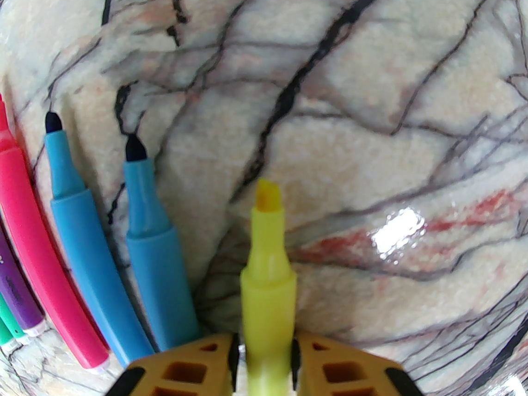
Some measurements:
Relative to the jaws and in their own frame, the pink pen located at <42, 266> is eight centimetres left, one centimetre up and zero centimetres forward.
Relative to the jaws and in their own frame, the purple pen located at <21, 302> is eleven centimetres left, one centimetre down and zero centimetres back.
The sideways and vertical offset from the gripper's axis to the yellow pen located at <268, 278> is zero centimetres left and three centimetres up.
In this image, the depth of the yellow pen located at <268, 278> is roughly seven centimetres.
